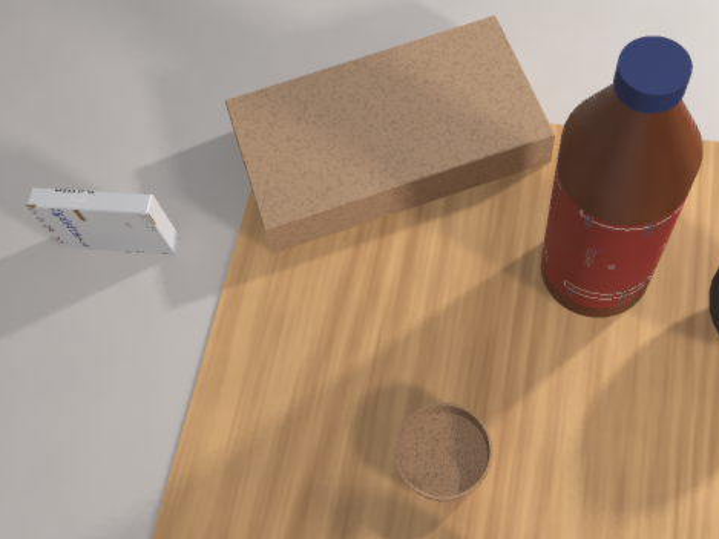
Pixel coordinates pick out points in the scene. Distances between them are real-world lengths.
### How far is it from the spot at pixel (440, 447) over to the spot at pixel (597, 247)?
Around 14 cm.

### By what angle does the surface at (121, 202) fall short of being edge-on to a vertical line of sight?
Around 89 degrees.

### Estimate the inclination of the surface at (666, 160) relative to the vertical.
Around 27 degrees.

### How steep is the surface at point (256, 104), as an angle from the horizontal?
Around 0 degrees.

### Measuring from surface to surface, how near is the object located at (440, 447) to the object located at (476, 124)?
Around 13 cm.

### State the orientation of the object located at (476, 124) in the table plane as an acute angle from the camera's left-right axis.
Around 18 degrees.

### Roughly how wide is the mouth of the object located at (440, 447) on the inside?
Around 5 cm.

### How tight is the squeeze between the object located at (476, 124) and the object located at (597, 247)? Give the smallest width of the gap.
Around 5 cm.

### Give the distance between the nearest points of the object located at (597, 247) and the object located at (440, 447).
Around 9 cm.

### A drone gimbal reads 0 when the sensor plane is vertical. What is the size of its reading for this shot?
Around 64 degrees.

